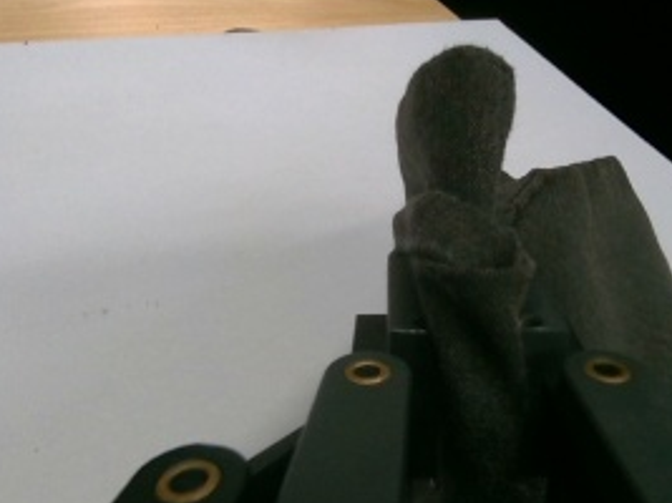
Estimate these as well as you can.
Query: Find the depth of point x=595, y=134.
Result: 41.1 centimeters.
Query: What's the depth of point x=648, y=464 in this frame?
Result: Depth: 5.4 centimeters.
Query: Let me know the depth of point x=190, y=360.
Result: About 20.5 centimeters from the camera.
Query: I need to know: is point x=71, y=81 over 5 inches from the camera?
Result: yes
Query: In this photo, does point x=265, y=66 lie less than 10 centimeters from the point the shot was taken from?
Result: no
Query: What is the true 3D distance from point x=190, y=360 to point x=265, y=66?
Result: They're about 21.2 centimeters apart.
